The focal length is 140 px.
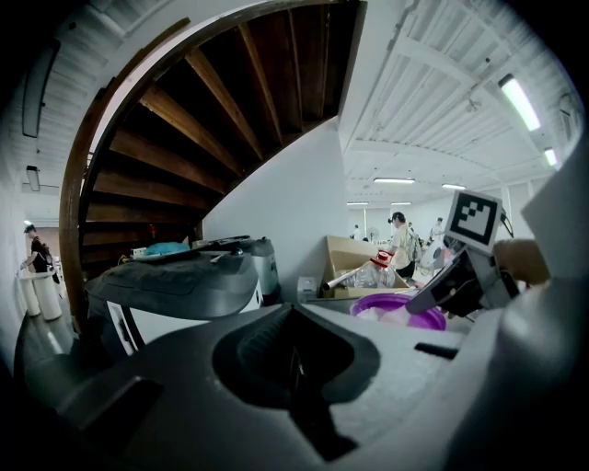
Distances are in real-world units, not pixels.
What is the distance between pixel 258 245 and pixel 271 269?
22.5cm

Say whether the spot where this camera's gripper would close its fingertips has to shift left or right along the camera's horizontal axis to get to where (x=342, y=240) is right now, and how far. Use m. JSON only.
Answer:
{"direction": "right", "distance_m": 0.510}

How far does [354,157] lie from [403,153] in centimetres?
92.8

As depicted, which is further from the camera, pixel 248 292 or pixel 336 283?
pixel 336 283

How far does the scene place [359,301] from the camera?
0.821 feet

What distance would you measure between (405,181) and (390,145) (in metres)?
1.491

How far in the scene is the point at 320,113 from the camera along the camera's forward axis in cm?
115.7

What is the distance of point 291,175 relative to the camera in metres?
1.397

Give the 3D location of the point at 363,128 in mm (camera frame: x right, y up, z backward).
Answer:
(1029, 1578, -1587)

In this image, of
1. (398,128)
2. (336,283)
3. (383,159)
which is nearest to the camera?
(336,283)

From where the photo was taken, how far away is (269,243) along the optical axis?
113.6 centimetres

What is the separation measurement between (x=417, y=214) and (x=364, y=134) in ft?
15.068

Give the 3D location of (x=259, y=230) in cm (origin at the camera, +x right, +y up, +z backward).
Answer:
(-34.6, 6.6, -146.8)

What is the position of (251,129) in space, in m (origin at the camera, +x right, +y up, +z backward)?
(-0.345, 0.918, -0.987)

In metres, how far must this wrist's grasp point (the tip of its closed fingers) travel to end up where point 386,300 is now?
0.257

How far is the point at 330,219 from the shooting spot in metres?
1.444

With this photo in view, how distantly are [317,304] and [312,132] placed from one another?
5.520 ft

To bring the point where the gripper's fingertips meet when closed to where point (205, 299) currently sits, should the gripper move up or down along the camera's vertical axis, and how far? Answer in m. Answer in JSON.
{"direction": "down", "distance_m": 0.087}

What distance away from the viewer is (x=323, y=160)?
138.6 cm

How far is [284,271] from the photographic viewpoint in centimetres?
149.2

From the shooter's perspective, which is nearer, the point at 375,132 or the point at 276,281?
the point at 276,281

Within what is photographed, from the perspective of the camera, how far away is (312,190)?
4.644 feet

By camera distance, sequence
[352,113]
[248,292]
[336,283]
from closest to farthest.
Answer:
[248,292], [336,283], [352,113]

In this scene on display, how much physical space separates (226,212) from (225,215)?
4.3cm

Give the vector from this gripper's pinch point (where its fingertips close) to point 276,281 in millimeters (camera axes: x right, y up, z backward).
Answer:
(-142, -338, -1047)

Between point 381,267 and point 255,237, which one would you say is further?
point 255,237

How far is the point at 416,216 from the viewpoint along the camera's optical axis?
14.154 ft
